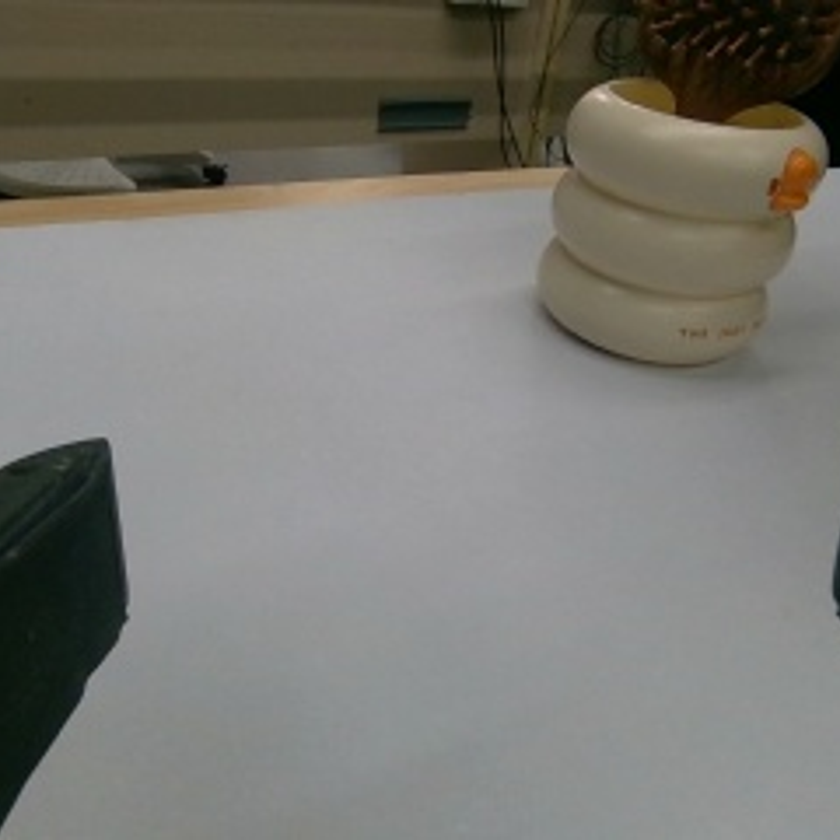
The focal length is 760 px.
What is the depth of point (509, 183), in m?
0.565
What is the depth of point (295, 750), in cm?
16.9
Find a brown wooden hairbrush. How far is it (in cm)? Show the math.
Location: (740, 54)
Endpoints: (649, 61), (834, 61)
Apparent size = 834 - 649 = 185 px
Actual size ≈ 6.7 cm
Depth = focal length · actual size / apparent size = 760 · 6.7 / 185 = 27.5 cm
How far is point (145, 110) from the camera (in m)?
1.333
